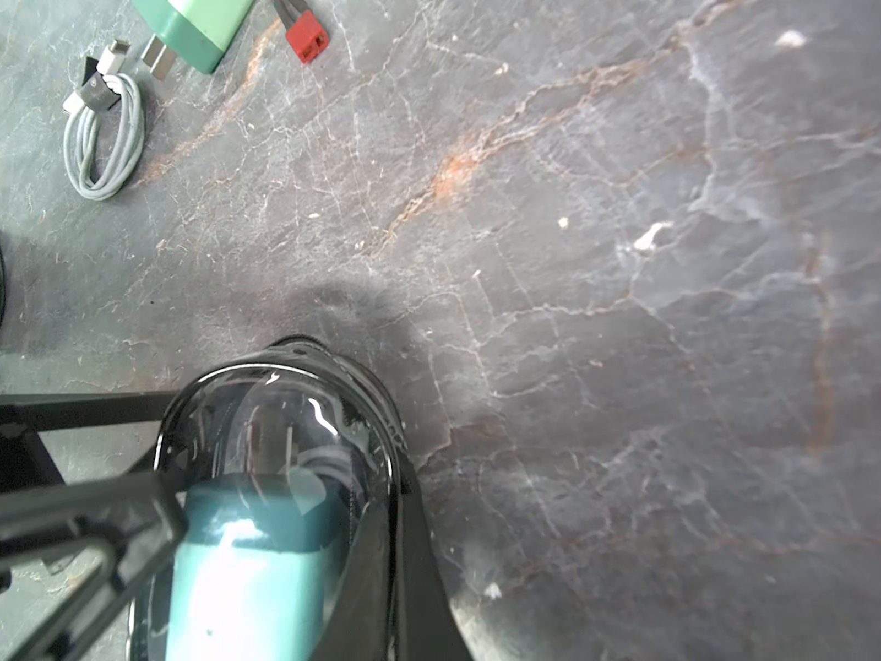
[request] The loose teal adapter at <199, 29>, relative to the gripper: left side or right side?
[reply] Going by the photo, left.
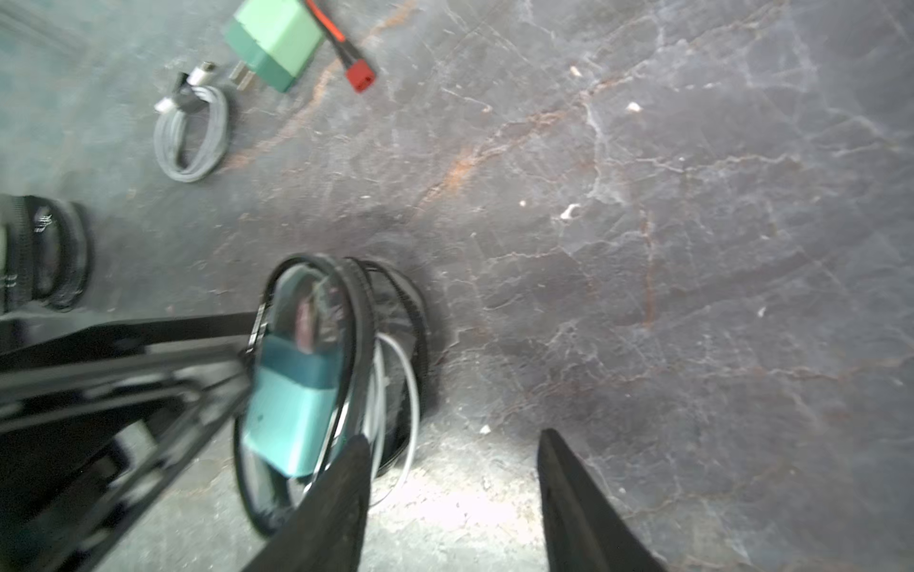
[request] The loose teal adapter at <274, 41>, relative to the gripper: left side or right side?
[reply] Going by the photo, left.
